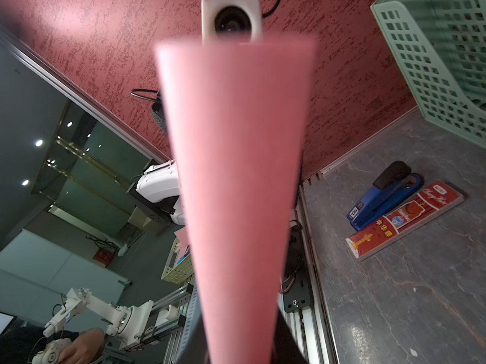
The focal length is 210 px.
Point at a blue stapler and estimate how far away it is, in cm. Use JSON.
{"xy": [397, 183], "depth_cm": 40.7}
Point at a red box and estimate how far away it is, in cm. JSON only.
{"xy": [438, 198], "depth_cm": 36.1}
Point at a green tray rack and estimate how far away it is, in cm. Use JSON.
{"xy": [469, 70], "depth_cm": 40.0}
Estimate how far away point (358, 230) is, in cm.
44.2
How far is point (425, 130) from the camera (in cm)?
46.6
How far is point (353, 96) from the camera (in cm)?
58.3
